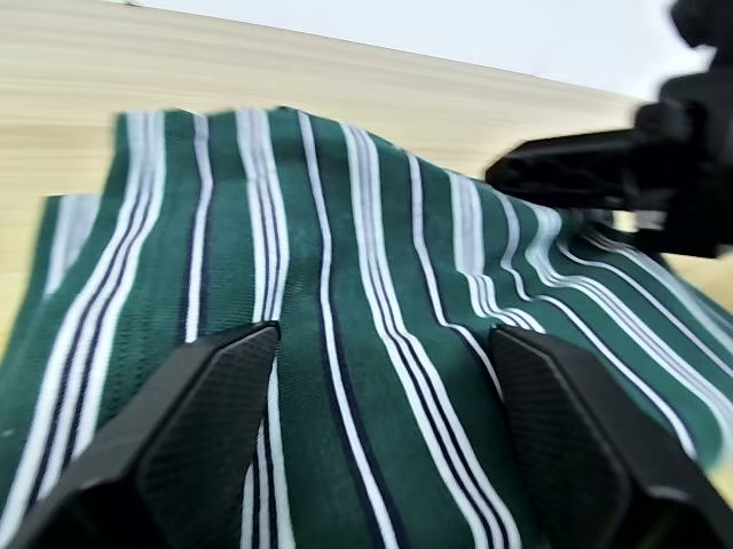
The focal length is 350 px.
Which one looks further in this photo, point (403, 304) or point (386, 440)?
point (403, 304)

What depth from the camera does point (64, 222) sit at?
103 mm

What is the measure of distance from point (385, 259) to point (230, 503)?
3.39 inches

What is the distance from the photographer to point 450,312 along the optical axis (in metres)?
0.12

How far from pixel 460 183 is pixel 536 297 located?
5.9 centimetres

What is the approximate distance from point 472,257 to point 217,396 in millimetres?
114

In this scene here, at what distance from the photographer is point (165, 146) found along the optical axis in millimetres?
131

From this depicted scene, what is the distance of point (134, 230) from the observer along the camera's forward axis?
105mm

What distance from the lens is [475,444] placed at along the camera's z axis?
8.5 centimetres

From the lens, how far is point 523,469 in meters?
0.08

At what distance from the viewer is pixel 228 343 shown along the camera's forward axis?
0.07 metres

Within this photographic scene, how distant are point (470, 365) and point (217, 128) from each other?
12.9cm

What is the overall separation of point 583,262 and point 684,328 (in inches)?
1.80

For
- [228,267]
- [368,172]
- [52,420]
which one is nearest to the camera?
[52,420]

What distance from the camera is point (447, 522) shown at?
0.08m

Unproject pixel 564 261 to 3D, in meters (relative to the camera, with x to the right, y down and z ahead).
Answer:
(0.088, -0.017, 0.160)

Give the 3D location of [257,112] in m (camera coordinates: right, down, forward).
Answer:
(-0.046, -0.074, 0.138)

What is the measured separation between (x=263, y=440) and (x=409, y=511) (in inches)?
1.47

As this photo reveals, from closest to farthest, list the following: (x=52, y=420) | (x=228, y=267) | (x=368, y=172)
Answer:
(x=52, y=420), (x=228, y=267), (x=368, y=172)

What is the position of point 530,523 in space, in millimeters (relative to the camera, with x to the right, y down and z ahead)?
(34, 49, 75)

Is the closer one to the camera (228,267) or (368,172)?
(228,267)

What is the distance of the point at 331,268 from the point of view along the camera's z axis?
0.12 meters
